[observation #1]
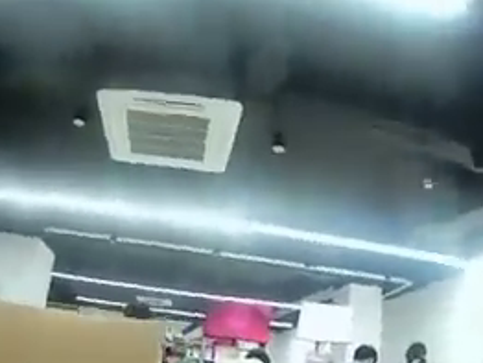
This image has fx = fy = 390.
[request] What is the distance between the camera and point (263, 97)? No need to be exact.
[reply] 269cm.
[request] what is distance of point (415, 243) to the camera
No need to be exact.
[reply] I'd say 481cm.
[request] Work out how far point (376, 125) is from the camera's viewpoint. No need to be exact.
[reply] That's 291cm.
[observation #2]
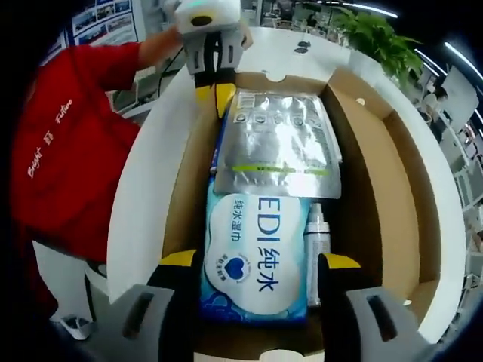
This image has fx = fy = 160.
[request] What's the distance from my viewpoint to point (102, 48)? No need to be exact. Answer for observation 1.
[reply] Close to 225cm.
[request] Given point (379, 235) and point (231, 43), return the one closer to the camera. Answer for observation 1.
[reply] Point (231, 43), I think.
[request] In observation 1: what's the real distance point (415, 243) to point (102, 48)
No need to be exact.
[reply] About 439cm, straight-line.
